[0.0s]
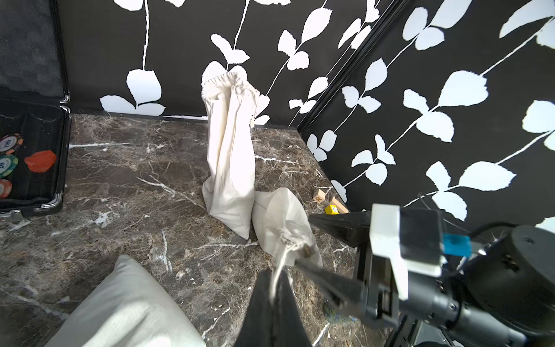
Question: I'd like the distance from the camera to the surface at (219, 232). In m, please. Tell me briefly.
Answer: That's 0.433m.

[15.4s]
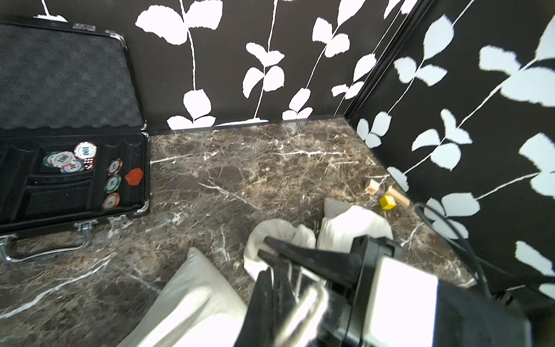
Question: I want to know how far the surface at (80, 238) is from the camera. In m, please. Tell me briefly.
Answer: About 0.360m.

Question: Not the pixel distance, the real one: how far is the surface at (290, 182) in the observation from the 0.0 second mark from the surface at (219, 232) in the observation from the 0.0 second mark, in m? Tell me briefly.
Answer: I get 0.307m.

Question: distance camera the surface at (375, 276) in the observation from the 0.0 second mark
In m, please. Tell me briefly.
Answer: That's 0.193m.

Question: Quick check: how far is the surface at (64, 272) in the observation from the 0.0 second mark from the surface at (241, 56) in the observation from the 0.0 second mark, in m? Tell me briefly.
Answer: Around 0.553m, point to point.

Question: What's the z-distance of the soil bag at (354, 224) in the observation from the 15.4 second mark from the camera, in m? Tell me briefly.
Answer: It's 0.421m away.

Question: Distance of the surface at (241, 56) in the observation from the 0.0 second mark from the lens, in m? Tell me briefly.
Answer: Roughly 0.546m from the viewpoint.

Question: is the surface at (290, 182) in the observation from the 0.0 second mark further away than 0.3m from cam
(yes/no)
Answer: Yes

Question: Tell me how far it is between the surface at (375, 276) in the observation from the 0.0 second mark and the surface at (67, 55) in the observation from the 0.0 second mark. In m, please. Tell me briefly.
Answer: Somewhere around 0.610m.

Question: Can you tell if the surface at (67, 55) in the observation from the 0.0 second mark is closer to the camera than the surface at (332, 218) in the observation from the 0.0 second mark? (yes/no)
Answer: No

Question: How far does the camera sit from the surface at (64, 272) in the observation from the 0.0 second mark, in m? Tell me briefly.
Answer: Somewhere near 0.277m.

